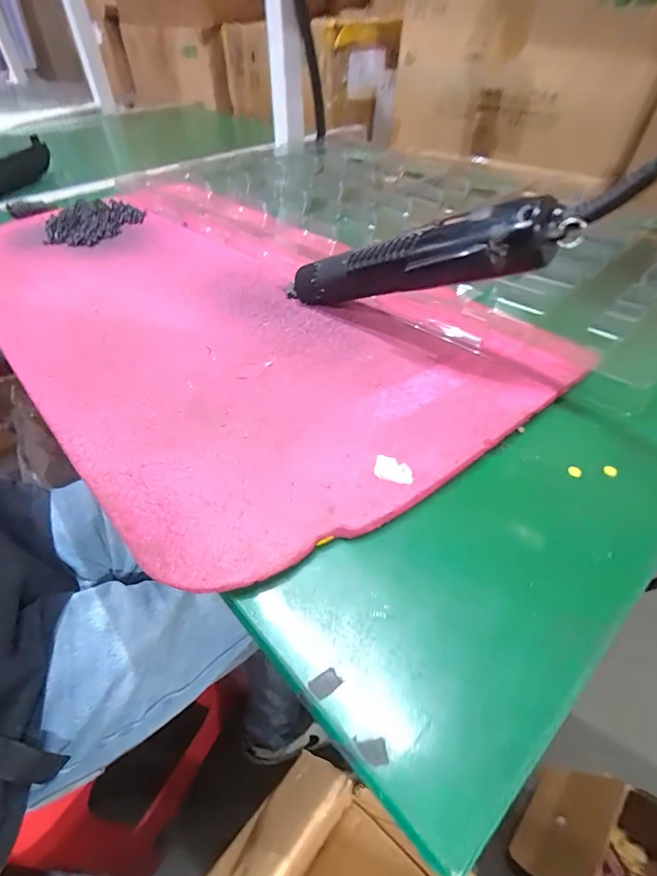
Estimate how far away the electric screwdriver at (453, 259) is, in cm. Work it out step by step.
Edge pixels: (290, 294), (576, 222)
True size parallel to the image plane ~ 20.7 cm
Size in pixels = sqrt((576 - 290)**2 + (294 - 222)**2) = 295 px
Focal length ~ 400 px
Depth = focal length * true size / size in pixels = 400 * 20.7 / 295 = 28.1 cm
